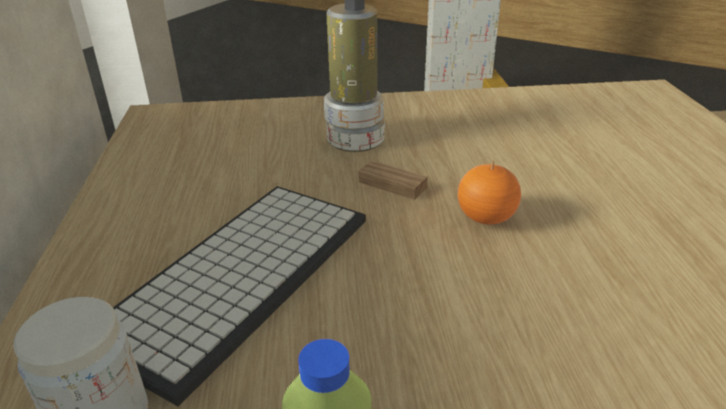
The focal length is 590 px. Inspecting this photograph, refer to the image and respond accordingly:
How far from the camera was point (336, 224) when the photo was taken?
0.659 meters

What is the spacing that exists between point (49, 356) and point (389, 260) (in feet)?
1.123

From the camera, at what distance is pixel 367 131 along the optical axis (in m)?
0.823

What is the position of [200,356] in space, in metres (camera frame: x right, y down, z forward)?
(-0.138, 0.129, 0.498)

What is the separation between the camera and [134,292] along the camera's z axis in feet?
1.877

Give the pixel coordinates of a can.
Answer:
(352, 53)

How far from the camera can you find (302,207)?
2.264 ft

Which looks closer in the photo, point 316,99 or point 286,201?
point 286,201

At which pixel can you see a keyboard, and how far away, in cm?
(228, 288), 57.1 cm

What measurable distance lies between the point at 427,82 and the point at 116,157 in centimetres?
157.5

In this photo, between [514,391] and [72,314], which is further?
[514,391]

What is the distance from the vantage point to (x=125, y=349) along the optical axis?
42.3 centimetres

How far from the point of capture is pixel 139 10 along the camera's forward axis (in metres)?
1.983

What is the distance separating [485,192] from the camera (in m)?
0.644

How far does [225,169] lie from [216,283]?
0.261m

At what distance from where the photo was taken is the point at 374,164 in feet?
2.537

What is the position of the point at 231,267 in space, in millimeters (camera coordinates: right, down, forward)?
(-134, 64, 598)

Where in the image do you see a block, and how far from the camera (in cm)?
(393,179), 74.0 cm

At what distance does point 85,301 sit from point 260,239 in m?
0.230
